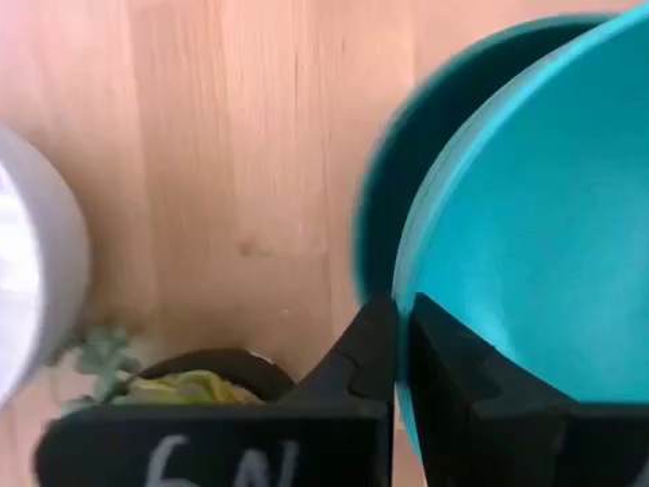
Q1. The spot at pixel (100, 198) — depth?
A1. roughly 26.5 cm

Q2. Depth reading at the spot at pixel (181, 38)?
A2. roughly 25.0 cm

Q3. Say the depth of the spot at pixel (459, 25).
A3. roughly 22.8 cm

